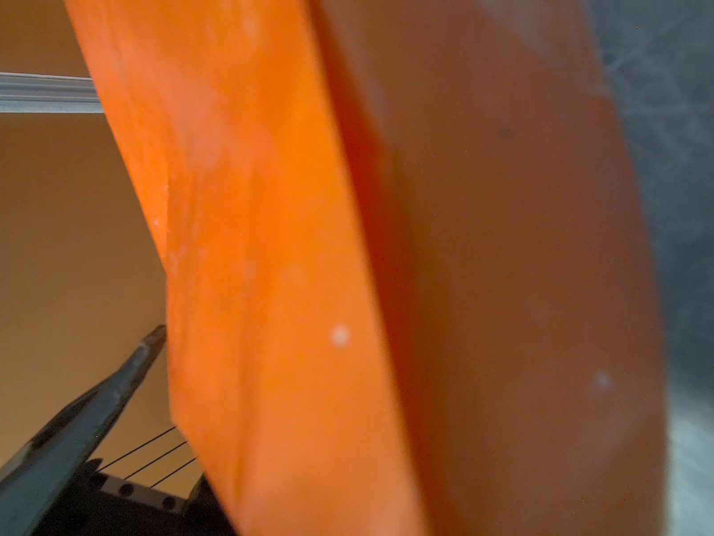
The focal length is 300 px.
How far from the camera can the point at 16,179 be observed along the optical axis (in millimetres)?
533

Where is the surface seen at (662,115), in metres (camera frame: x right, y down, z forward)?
(0.065, -0.030, 0.059)

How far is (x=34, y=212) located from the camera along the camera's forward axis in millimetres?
538

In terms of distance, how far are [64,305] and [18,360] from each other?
9.2 cm

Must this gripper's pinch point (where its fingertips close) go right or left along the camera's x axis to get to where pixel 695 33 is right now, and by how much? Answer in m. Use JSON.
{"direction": "right", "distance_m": 0.061}

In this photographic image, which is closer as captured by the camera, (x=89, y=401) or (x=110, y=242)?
(x=89, y=401)

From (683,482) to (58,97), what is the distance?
87.4cm

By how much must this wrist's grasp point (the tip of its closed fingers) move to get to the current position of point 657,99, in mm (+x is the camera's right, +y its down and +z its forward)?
(60, -81, -37)

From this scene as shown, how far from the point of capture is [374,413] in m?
0.068

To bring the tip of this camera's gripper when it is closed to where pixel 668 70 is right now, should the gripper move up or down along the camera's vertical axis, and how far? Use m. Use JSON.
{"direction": "up", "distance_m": 0.085}

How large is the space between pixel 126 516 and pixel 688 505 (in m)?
0.205

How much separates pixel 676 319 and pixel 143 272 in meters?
0.725

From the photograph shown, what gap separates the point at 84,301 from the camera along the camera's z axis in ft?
1.825

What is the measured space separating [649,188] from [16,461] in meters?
0.210

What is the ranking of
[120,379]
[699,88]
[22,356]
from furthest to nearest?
[22,356]
[120,379]
[699,88]

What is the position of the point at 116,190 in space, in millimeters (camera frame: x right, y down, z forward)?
(-461, -140, 598)

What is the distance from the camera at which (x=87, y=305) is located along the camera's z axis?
0.558 meters

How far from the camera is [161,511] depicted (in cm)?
14.8

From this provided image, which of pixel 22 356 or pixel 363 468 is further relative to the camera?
pixel 22 356

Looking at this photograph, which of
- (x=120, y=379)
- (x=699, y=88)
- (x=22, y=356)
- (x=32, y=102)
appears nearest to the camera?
(x=699, y=88)

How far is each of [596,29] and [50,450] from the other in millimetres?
204

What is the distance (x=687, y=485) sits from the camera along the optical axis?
0.076 meters

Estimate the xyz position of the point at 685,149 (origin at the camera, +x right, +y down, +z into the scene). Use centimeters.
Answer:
(6.9, -2.3, 5.8)

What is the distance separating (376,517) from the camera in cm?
6.0

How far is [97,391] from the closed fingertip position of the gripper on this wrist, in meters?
0.102

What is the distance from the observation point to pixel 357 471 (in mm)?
73

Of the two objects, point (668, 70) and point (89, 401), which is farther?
point (89, 401)
